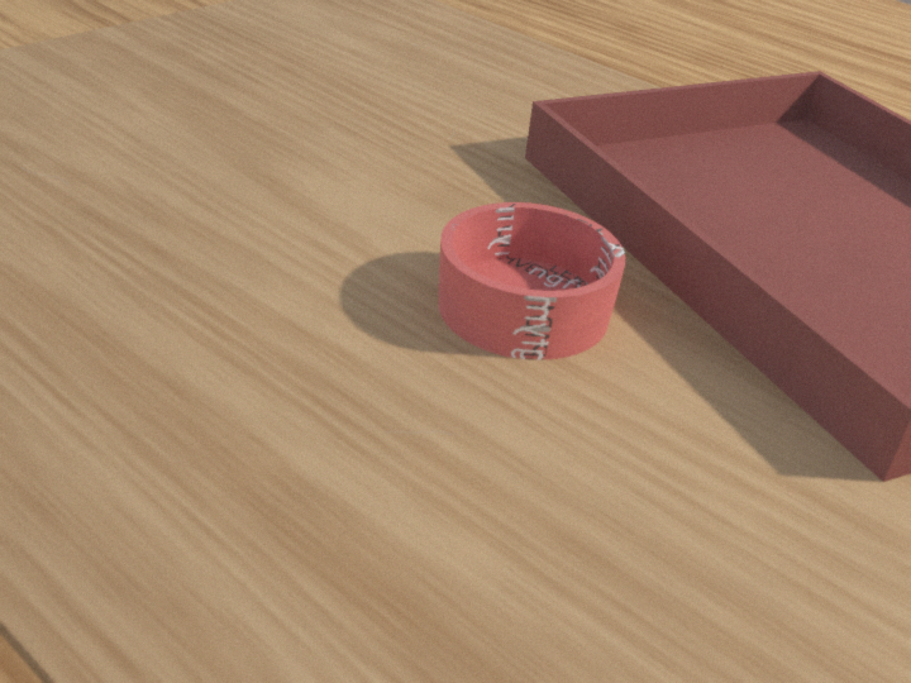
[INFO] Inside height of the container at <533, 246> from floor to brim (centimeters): 2.0
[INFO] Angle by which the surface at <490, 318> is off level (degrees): 87
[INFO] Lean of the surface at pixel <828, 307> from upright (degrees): 90
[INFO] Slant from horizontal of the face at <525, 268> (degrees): 0
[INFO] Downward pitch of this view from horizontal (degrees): 35
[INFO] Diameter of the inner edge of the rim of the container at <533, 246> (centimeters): 5.3
